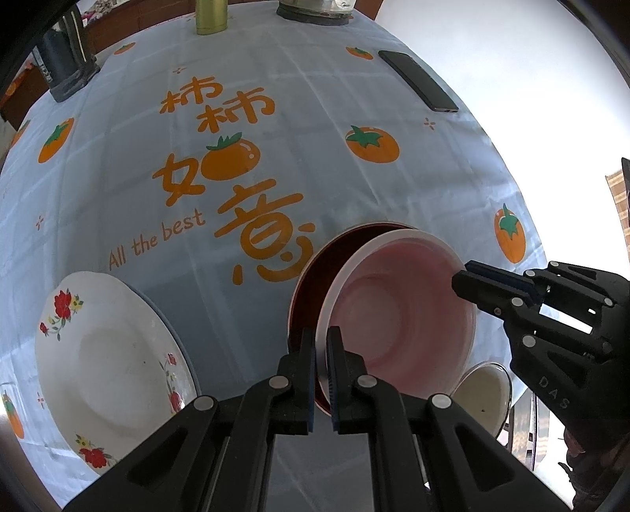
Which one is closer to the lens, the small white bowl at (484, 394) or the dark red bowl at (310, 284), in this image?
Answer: the dark red bowl
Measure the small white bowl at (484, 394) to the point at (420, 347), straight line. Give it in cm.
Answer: 11.8 centimetres
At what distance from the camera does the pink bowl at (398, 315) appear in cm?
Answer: 17.2 centimetres
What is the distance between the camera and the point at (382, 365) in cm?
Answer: 16.5 centimetres
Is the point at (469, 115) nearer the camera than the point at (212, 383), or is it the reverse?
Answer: the point at (212, 383)
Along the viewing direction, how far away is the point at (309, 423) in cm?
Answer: 6.7 centimetres
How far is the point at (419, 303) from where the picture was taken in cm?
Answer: 16.4 centimetres
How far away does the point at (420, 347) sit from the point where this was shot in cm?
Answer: 15.9 centimetres
